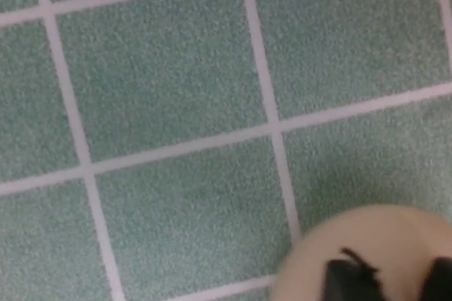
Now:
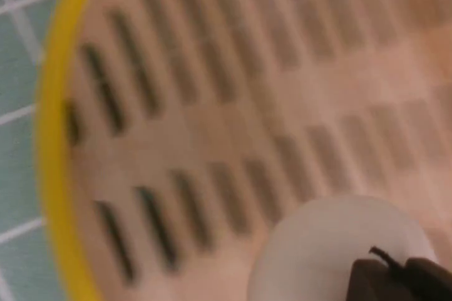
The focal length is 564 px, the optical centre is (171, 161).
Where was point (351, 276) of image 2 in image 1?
on the gripper
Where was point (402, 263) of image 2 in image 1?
on the gripper
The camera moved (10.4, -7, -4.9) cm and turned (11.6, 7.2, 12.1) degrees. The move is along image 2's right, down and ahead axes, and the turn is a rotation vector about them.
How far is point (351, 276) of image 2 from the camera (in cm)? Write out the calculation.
Match in image 1: it moves with the camera, so can't triangulate
Depth: about 11.3 cm
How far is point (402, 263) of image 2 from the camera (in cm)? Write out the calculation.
Match in image 1: it moves with the camera, so can't triangulate
Depth: about 11.7 cm
